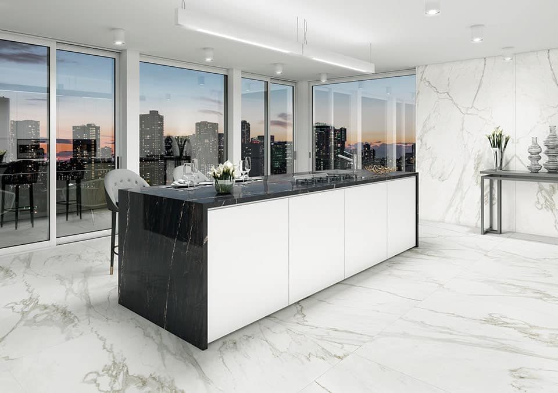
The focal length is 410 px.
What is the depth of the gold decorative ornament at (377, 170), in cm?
471.5
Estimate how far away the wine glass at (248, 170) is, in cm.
358.6
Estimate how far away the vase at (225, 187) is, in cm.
276.2
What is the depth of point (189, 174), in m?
2.984
